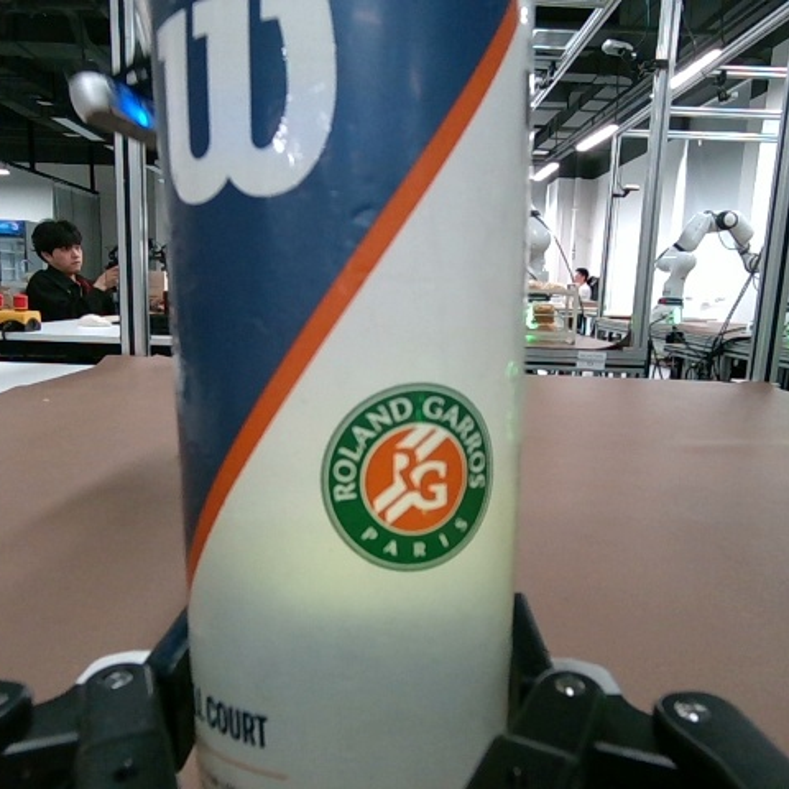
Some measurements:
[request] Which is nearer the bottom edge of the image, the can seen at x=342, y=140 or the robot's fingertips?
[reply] The robot's fingertips
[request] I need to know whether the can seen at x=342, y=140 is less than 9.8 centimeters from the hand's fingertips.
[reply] No
